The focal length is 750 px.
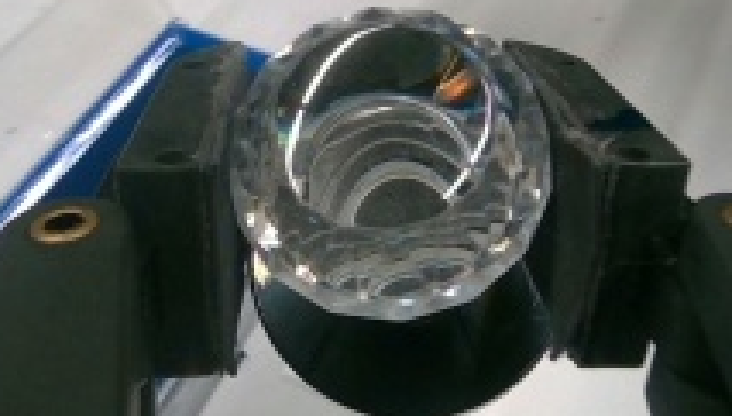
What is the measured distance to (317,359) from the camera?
0.107 m

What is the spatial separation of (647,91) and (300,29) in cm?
13.7

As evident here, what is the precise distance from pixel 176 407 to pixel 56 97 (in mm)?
143

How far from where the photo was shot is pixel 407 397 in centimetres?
10.6

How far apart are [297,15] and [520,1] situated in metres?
0.093

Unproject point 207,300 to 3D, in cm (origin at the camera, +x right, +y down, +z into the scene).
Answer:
(-1.8, 1.0, 8.5)

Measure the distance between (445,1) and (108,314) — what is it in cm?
26.8

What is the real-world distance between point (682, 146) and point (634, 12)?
0.071 metres

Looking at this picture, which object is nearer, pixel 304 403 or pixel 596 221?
pixel 596 221

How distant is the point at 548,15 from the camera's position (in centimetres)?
30.2

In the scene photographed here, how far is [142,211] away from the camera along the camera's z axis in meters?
0.081

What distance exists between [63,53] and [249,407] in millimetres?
177

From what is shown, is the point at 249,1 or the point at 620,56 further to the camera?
the point at 249,1

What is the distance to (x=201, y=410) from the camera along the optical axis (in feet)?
0.700

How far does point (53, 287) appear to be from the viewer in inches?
2.71

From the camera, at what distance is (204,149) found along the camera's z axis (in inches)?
3.27

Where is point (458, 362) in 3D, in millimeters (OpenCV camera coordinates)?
(13, 21, 106)

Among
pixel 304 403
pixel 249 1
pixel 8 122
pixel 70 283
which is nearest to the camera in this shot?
pixel 70 283

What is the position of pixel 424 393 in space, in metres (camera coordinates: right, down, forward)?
(0.008, 0.026, 0.106)

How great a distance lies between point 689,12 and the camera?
300mm

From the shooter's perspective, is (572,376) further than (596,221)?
Yes

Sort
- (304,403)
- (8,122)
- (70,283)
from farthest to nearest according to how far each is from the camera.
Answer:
(8,122) > (304,403) > (70,283)

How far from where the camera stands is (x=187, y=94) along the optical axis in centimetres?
9.7
